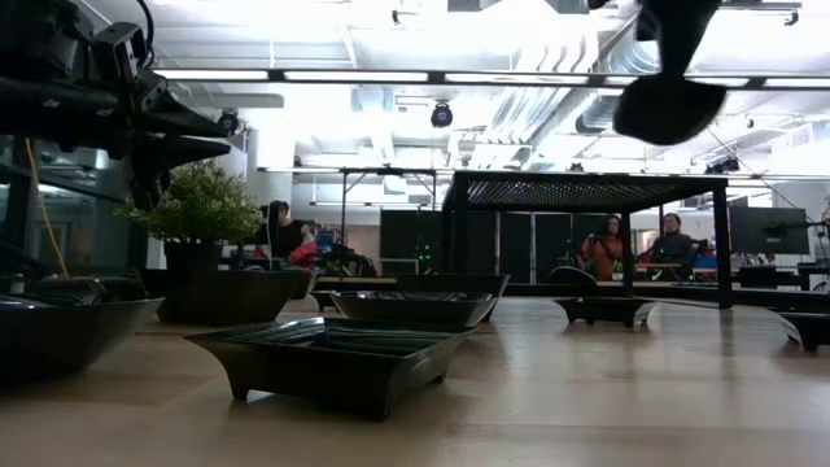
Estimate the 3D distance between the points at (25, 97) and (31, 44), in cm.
5.1
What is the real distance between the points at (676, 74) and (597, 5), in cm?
10.6
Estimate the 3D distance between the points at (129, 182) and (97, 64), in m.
0.131
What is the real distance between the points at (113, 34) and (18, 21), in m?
0.114
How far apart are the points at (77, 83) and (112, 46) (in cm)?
10.4
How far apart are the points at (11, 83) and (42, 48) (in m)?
0.042
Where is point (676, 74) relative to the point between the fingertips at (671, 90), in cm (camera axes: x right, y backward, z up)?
-0.1, 0.9, 1.1
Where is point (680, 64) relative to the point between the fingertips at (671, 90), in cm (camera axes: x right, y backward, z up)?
0.0, 1.3, 1.8
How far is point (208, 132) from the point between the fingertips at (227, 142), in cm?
2.3
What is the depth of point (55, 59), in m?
0.397
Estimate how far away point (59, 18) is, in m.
0.397
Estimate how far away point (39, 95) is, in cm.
38.0
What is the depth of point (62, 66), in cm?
41.2
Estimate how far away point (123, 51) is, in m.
0.364
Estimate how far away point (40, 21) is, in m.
0.387
